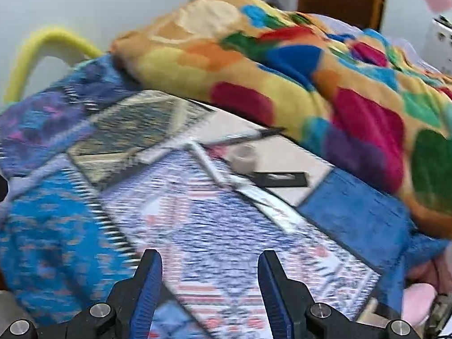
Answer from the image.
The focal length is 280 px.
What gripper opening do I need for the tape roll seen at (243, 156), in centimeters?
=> 3.8 cm
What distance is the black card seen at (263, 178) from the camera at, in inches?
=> 13.9 in
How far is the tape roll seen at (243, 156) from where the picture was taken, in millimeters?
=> 365 mm
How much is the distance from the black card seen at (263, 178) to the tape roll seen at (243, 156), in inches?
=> 1.6 in
